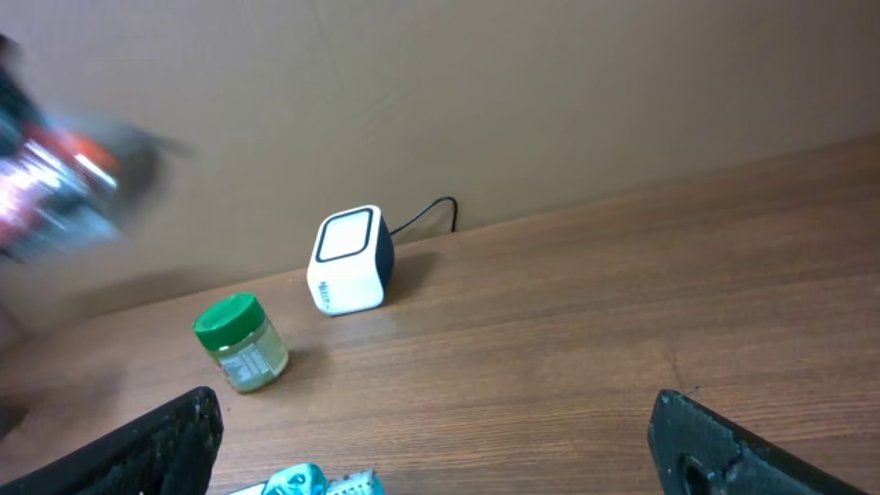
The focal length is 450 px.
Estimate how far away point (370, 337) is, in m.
0.474
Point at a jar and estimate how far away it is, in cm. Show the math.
Pixel: (237, 334)
Opposite edges: (217, 302), (267, 383)
Span in pixels = sqrt((267 - 217)^2 + (383 - 302)^2) = 95 px
Physical span ≈ 9.8 cm
Distance = focal length * physical span / span in pixels = 450 * 9.8 / 95 = 46.4 cm
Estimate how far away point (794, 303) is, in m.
0.334
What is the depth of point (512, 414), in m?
0.327
